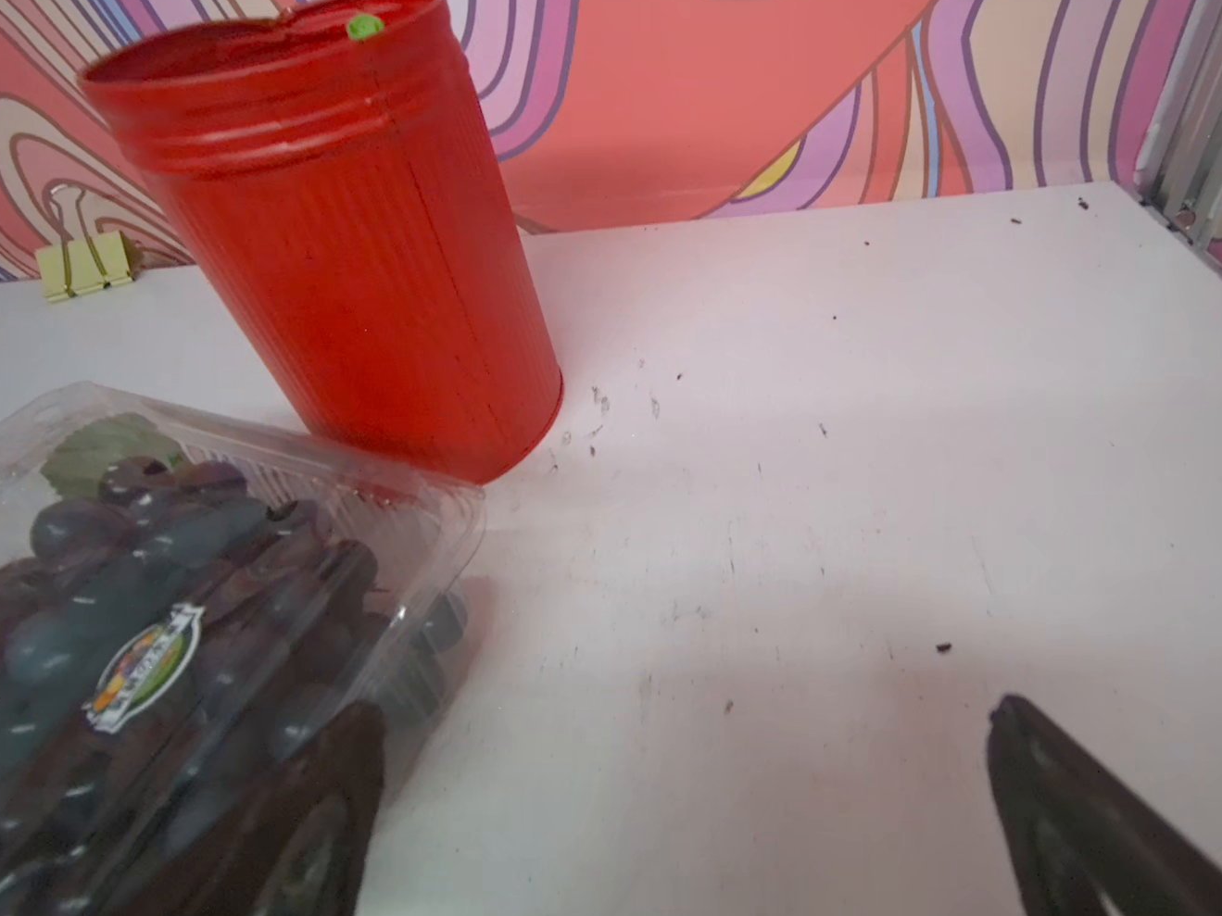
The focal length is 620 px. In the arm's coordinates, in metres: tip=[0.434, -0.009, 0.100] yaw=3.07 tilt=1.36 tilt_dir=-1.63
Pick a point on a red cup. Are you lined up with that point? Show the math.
Red cup: at (352, 257)
Spot straight below the gripper: (719, 911)
Offset right in the image ≈ -0.109 m
Offset up in the image ≈ 0.135 m
Image right, in the arm's axes = (cos(yaw), sin(yaw)) = (cos(3.07), sin(3.07)) = (-0.997, 0.072)
Image up, in the arm's axes = (-sin(yaw), cos(yaw)) = (-0.072, -0.997)
Move = offset right · image right + offset up · image up = -0.109 · (-0.997, 0.072) + 0.135 · (-0.072, -0.997) = (0.099, -0.142) m
New position = tip + move = (0.434, -0.009) + (0.099, -0.142) = (0.533, -0.151) m
Length of the move = √(0.099² + (-0.142)²) = 0.173 m
Lined up (within 0.02 m)? 0.173 ≥ 0.02, so no
